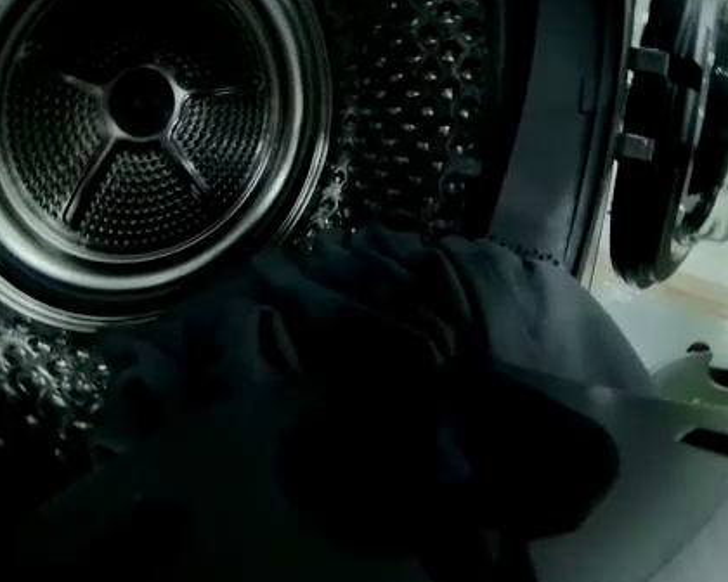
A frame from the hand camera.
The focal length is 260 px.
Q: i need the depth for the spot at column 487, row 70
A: 0.198 meters
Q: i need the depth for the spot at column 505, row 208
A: 0.182 meters
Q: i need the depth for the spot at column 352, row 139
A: 0.397 meters
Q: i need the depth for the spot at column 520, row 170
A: 0.168 meters
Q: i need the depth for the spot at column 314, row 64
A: 0.346 meters
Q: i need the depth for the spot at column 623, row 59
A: 0.072 meters
